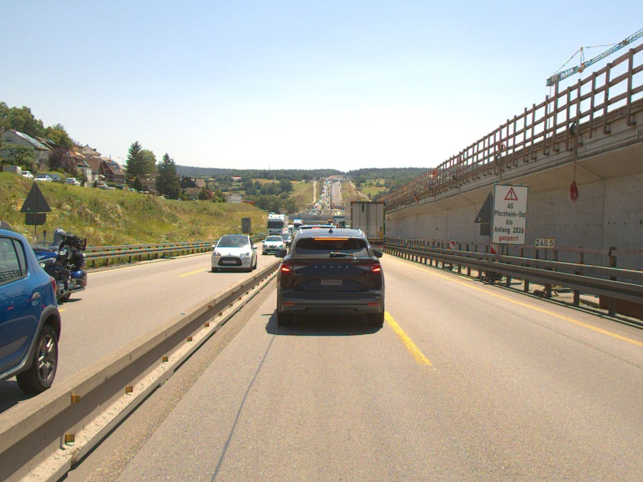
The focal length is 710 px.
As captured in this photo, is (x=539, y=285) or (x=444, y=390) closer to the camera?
(x=444, y=390)

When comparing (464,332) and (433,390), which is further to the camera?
(464,332)

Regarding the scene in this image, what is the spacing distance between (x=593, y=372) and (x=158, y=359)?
479cm

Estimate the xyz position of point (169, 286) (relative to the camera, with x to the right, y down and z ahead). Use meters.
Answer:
(-4.46, 1.26, 20.79)

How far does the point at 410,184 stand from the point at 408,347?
5899 cm

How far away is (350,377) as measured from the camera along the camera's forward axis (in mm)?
7555

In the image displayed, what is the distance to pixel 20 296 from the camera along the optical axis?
246 inches

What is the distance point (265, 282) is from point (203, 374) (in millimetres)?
13077

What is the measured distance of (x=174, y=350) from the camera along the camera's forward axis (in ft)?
26.8

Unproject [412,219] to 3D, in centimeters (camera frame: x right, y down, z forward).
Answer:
(985, -218, 7579)

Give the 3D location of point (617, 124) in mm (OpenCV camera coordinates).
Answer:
(8527, -3201, 20136)

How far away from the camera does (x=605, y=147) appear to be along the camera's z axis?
21.0 metres

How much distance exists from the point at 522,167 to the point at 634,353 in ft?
69.7

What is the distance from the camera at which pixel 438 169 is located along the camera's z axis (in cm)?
5130

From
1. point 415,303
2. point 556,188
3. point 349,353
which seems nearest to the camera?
point 349,353

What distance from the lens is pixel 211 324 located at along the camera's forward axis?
10573 mm

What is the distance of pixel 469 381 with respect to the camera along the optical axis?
7.39 m

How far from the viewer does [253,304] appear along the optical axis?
15.7 metres

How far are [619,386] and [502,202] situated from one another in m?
17.5

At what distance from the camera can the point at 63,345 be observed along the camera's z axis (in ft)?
23.8

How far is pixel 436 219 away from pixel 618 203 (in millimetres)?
36117

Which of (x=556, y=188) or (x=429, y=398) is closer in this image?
(x=429, y=398)

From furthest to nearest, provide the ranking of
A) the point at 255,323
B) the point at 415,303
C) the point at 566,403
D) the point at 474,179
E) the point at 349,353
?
1. the point at 474,179
2. the point at 415,303
3. the point at 255,323
4. the point at 349,353
5. the point at 566,403
